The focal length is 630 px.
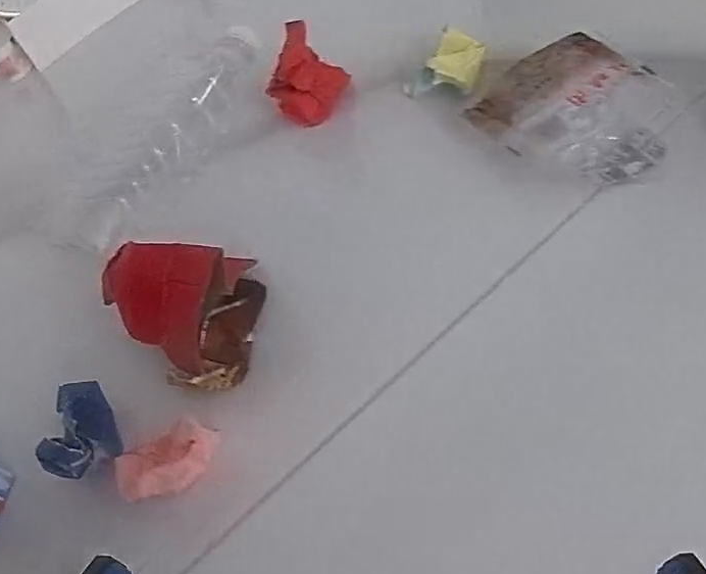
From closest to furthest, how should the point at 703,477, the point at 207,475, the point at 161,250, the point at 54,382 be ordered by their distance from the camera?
the point at 703,477
the point at 207,475
the point at 161,250
the point at 54,382

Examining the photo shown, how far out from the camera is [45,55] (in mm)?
696

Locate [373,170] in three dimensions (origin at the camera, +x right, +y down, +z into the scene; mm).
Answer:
(11, -67, 357)

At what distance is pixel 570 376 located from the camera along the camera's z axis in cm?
24.3

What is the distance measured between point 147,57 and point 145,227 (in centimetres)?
27.8

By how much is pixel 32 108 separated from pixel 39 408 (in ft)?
1.454

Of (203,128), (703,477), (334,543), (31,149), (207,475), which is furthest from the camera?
(31,149)

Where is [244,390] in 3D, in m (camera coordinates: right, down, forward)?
(-0.051, 0.048, 0.290)

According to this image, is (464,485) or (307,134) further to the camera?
(307,134)

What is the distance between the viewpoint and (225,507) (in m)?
0.256

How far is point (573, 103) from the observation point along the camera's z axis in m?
0.275

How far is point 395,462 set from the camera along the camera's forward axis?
0.244m

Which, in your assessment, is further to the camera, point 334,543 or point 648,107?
point 648,107

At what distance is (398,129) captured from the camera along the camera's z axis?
0.375 metres

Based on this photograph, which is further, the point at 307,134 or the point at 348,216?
the point at 307,134

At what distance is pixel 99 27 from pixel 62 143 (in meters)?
0.282

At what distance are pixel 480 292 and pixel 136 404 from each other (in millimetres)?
180

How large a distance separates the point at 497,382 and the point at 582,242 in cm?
8.3

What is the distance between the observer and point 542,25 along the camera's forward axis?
1.343 feet

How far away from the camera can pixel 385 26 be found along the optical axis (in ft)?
1.531

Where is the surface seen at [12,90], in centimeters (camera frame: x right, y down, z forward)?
(-43.6, -26.7, 70.1)

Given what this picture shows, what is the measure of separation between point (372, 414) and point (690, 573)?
0.599ft

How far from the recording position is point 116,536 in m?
0.263
